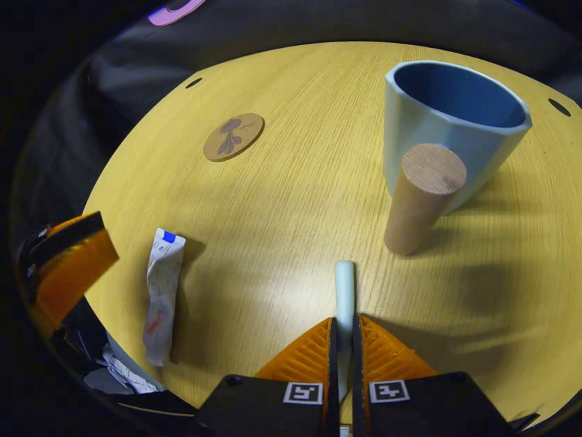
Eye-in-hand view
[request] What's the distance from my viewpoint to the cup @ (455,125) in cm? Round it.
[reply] 6 cm
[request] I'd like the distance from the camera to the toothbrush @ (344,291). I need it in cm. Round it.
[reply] 13 cm
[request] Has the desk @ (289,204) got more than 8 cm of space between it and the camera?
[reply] Yep
